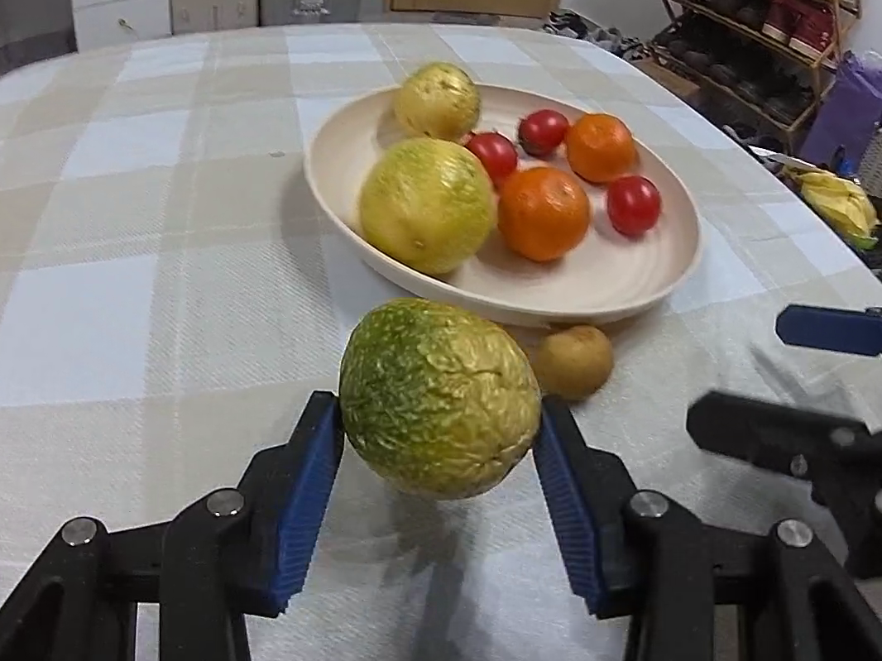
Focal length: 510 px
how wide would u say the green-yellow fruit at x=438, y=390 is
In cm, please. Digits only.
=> 4.6
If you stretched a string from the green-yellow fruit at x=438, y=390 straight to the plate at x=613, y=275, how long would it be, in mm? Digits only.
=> 153
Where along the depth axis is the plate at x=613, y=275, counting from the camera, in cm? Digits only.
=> 22.8
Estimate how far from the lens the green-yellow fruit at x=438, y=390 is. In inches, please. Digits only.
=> 4.0
